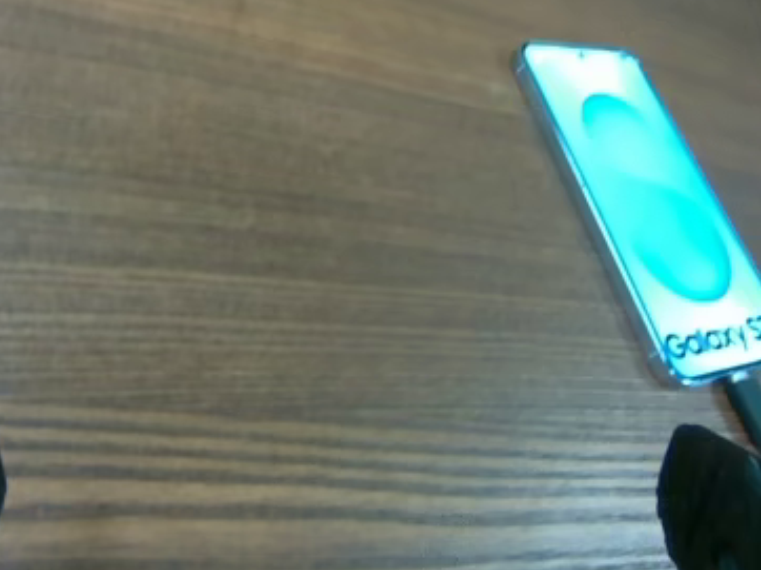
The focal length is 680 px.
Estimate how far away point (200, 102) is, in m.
0.209
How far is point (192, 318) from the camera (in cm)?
17.4
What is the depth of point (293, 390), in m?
0.175
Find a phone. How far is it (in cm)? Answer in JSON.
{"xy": [703, 310], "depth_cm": 24.1}
